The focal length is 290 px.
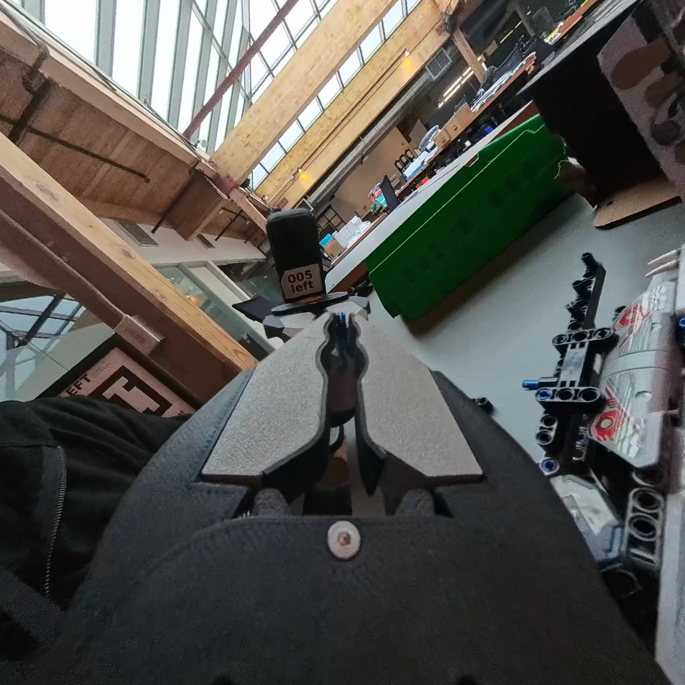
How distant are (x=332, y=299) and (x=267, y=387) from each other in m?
0.177

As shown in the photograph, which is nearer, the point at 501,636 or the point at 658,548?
the point at 501,636

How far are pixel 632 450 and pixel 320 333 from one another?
10.9 centimetres

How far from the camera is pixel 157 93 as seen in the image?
13.913 feet

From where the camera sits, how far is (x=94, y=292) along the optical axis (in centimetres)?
85.5

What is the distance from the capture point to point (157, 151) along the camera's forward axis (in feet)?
12.849

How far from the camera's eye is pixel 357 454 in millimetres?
292

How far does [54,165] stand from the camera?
117.48 inches

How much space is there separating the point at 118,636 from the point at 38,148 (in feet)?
14.355

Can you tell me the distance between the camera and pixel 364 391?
8.7cm

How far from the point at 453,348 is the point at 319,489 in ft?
0.743

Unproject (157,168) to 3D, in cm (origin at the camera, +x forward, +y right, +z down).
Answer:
(414.5, -267.3, -251.4)

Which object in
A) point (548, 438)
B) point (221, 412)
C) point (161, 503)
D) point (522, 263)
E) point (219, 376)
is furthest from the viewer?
point (219, 376)

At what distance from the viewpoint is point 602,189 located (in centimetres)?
30.9

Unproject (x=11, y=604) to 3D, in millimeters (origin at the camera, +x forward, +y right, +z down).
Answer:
(196, -226, 179)

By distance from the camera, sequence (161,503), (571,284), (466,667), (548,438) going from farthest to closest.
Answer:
(571,284) > (548,438) > (161,503) > (466,667)

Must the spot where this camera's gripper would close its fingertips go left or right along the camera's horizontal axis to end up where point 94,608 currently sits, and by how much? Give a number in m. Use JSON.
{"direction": "left", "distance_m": 0.038}

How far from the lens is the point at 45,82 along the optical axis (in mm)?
2359

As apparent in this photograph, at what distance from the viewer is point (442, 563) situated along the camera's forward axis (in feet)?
0.154

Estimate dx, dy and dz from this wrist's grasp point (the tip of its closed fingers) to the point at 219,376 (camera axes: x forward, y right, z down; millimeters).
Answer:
(811, -411, 128)

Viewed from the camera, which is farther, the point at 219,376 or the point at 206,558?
the point at 219,376

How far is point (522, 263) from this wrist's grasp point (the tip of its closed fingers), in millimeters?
287

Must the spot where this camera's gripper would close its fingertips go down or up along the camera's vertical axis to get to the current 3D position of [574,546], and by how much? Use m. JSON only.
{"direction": "down", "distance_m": 0.052}

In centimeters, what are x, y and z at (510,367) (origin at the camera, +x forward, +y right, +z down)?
(23.1, 13.4, 2.0)

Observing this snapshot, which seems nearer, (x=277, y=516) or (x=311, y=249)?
(x=277, y=516)

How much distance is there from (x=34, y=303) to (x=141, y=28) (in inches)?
143.80

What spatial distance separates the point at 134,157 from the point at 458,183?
4771 mm
